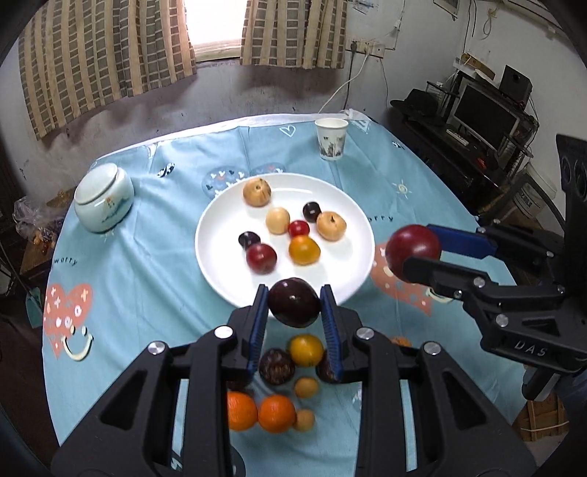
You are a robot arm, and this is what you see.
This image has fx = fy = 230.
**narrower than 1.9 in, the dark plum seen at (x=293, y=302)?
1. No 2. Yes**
2. Yes

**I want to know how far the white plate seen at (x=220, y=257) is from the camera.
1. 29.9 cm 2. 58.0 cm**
1. 29.9 cm

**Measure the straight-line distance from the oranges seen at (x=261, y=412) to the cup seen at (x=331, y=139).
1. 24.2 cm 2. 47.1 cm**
2. 47.1 cm

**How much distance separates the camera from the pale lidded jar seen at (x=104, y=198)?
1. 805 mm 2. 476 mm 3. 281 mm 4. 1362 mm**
3. 281 mm

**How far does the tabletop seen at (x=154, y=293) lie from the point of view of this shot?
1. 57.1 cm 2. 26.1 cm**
2. 26.1 cm

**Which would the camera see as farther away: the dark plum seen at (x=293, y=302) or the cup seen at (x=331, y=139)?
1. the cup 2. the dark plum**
1. the cup

